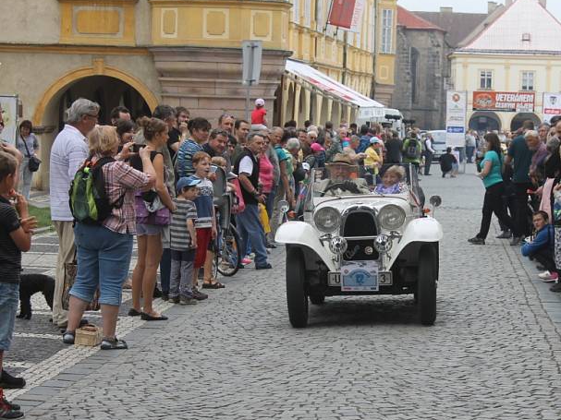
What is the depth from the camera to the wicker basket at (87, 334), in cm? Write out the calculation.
Opposite edges: (75, 336), (101, 336)
Actual size across the view ~ 20.8 cm
Size in pixels = 101 - 75 = 26 px
Focal length ~ 1370 px
Depth = focal length * actual size / size in pixels = 1370 * 20.8 / 26 = 1096.0 cm
